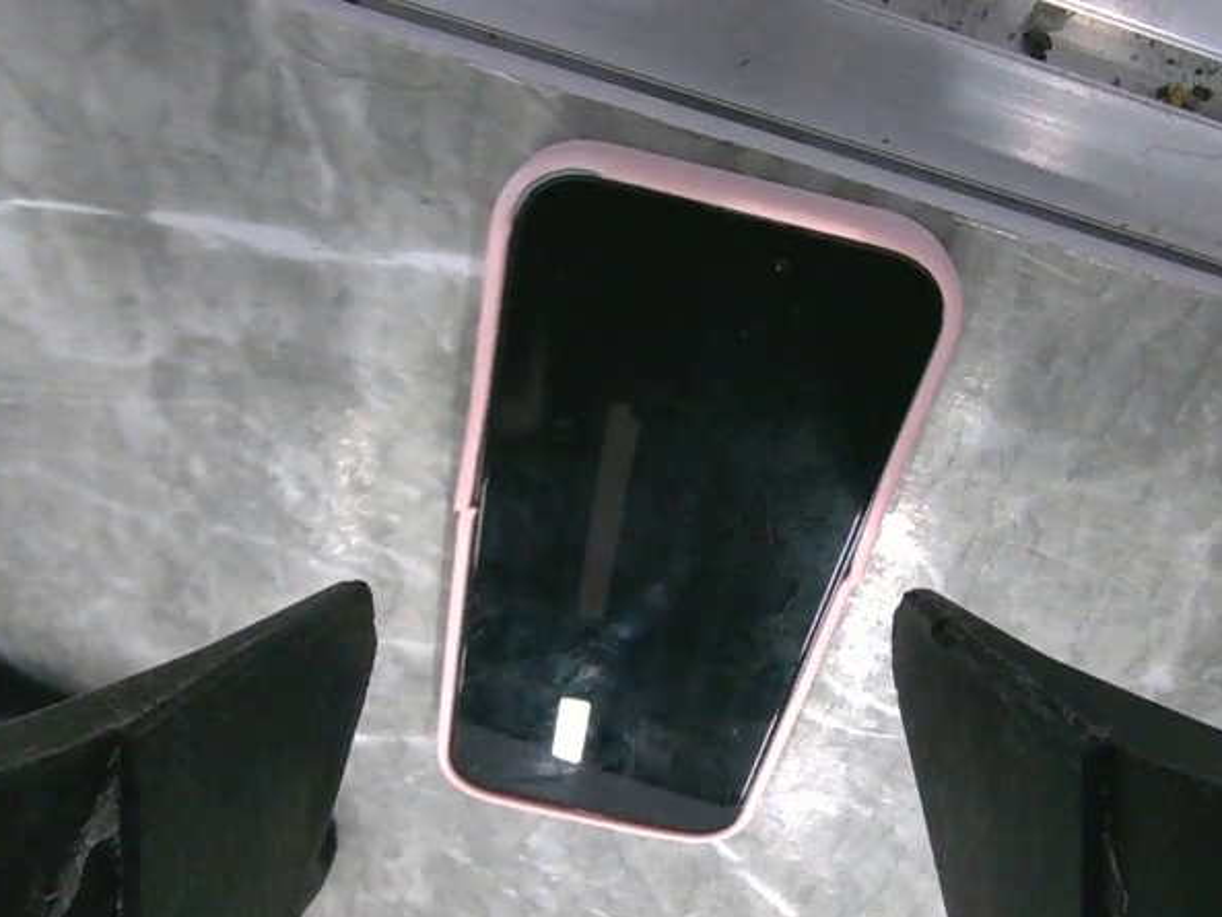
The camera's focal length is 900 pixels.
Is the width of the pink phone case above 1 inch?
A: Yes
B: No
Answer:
A
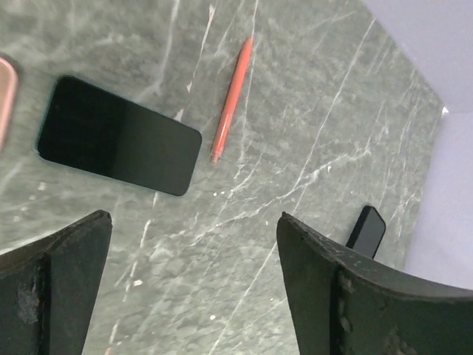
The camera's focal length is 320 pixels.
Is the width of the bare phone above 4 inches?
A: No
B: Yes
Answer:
A
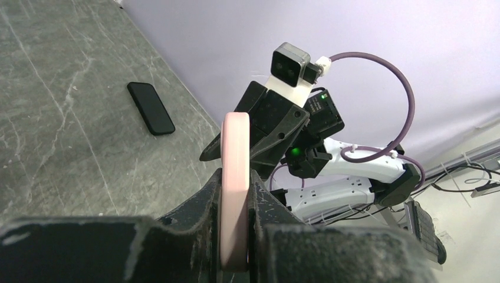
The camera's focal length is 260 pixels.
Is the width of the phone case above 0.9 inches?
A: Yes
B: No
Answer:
B
